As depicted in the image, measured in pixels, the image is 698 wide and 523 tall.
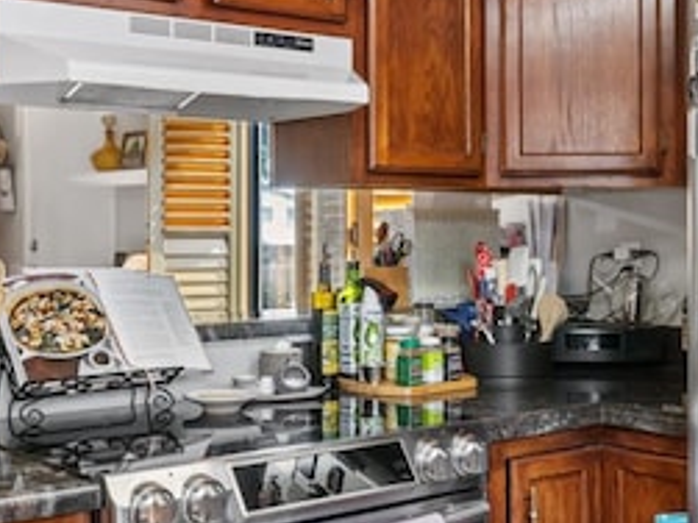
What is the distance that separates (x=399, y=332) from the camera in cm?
276

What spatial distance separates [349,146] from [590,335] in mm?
848

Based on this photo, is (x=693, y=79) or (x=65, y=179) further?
(x=65, y=179)

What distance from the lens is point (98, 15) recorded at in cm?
233

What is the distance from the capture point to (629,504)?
99.0 inches

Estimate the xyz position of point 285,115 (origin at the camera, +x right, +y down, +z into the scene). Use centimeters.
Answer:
(-15, -36, 283)

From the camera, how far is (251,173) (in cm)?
295

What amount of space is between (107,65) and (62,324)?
534 millimetres

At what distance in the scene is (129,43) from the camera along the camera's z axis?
7.69ft

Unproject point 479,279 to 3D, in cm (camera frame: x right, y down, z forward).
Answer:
(37, 5, 320)

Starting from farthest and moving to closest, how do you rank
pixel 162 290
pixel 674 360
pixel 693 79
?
pixel 674 360
pixel 162 290
pixel 693 79

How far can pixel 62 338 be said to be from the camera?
2.35m

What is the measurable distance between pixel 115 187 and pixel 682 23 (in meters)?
1.46

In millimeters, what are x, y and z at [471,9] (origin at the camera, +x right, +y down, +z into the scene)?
(313, -638, 2905)

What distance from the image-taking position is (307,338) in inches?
114

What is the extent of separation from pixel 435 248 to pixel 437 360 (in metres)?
0.57

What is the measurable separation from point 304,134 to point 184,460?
45.4 inches

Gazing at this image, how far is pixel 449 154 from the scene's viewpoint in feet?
9.39

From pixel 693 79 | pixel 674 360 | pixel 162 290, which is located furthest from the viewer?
pixel 674 360

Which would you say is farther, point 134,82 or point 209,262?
point 209,262

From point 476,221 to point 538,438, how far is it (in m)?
1.01

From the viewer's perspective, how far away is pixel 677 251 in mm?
3191

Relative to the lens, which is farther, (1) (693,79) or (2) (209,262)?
(2) (209,262)
